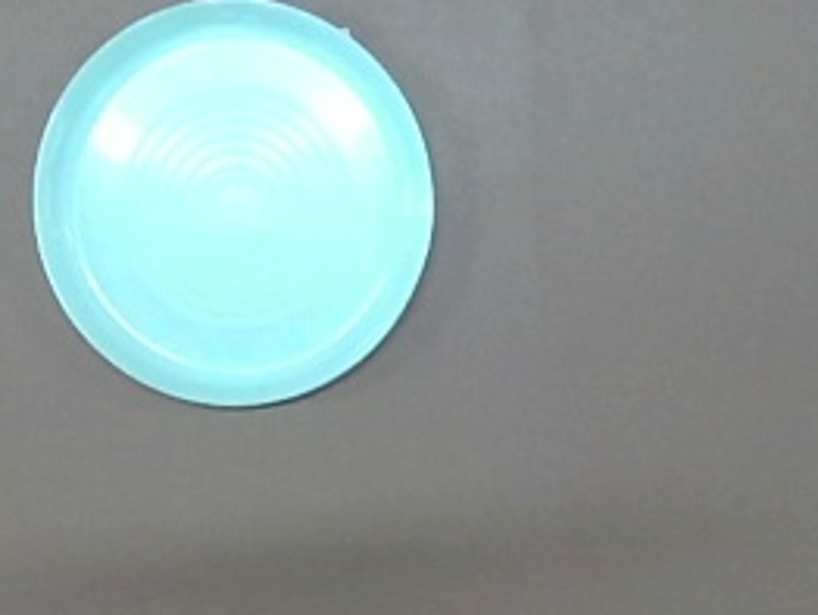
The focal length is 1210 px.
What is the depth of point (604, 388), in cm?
57.8
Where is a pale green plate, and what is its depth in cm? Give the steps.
Location: (235, 201)
Endpoints: (90, 59), (377, 346)
Size in pixels = √((377 - 90)² + (346 - 59)²) = 406 px
Actual size ≈ 18.7 cm
Distance from the camera = focal length · actual size / size in pixels = 1210 · 18.7 / 406 = 55.7 cm
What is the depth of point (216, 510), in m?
0.60
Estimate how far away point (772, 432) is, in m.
0.58
